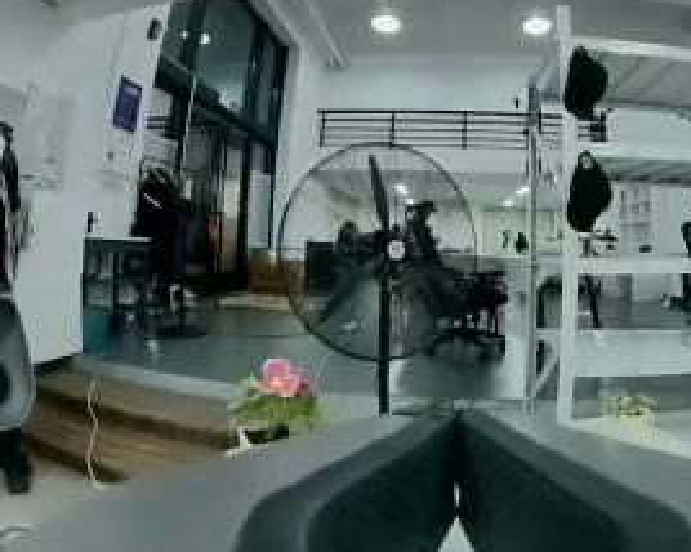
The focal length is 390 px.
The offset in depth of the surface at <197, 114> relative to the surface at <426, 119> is -8.1 ft.
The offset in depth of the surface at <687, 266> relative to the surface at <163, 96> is -10.6 ft.
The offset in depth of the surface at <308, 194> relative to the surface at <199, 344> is -5.8 ft.
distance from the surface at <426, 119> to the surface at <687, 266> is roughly 22.7 ft
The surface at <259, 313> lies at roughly 14.3 ft from the camera.
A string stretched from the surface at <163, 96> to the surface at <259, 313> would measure 8.9 ft.
